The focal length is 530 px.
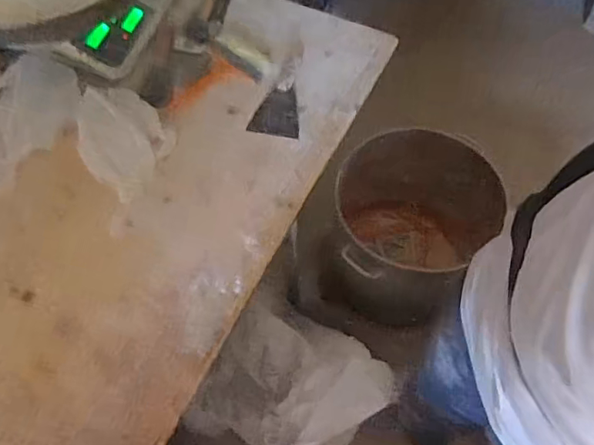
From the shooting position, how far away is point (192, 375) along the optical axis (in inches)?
28.22

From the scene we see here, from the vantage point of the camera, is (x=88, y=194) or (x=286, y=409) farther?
(x=286, y=409)

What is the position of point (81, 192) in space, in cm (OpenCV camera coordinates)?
(-34.5, -4.9, 84.6)

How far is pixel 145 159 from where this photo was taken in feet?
2.846

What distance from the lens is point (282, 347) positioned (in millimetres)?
1037

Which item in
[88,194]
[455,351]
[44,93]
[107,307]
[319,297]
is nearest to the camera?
[455,351]

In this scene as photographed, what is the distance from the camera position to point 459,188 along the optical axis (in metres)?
1.466

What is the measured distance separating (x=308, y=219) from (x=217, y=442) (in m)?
0.623

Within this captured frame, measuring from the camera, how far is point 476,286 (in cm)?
54.8

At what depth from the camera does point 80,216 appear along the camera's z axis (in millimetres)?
830

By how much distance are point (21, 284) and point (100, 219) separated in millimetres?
146

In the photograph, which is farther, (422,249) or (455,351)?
(422,249)

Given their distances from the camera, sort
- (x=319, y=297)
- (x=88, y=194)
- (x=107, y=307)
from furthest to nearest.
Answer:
(x=319, y=297)
(x=88, y=194)
(x=107, y=307)

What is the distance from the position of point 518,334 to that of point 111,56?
2.696 ft

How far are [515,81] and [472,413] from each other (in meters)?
1.687

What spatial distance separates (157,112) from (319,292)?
0.760m

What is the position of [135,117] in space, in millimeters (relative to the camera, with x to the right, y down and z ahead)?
(-278, -182, 912)

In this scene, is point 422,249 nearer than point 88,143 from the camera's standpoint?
No

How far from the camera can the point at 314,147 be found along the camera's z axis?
88.9 cm

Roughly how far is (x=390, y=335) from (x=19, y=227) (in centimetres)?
100.9

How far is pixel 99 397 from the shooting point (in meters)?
0.705

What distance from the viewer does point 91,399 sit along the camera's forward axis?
2.307 ft

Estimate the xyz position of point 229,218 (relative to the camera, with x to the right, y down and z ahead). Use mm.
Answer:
(-105, -7, 827)
